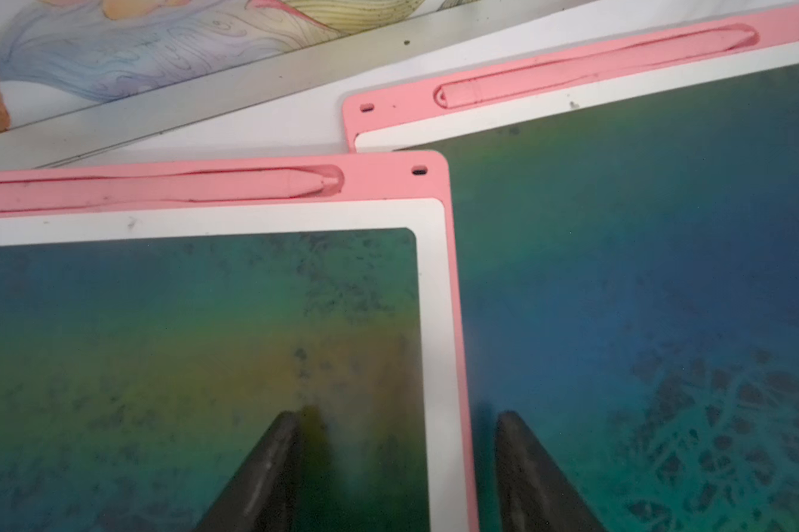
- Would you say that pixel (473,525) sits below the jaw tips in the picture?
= yep
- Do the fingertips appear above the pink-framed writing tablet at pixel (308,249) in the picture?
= nope
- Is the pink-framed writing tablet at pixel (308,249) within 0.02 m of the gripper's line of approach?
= nope
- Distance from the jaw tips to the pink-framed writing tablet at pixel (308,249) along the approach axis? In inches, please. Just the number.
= 1.6
